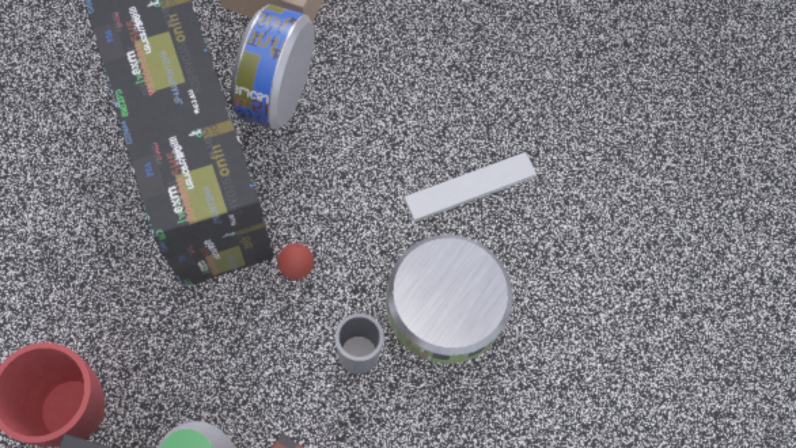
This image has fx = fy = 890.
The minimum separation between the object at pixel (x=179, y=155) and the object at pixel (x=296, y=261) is 5 millimeters.
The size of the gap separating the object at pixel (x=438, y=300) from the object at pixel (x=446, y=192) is 25 millimeters.
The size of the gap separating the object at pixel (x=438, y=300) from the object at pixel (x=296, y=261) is 54 millimeters.
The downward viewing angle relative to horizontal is 68°.
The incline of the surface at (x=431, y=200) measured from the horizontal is 0°.
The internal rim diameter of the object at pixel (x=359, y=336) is 27 millimeters.
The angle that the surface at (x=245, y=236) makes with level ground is 90°.
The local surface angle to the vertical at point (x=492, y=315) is 90°.
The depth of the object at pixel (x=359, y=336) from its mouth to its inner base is 47 millimeters.
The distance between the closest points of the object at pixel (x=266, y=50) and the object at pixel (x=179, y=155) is 5 millimeters.
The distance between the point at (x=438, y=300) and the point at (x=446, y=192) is 97 millimeters.
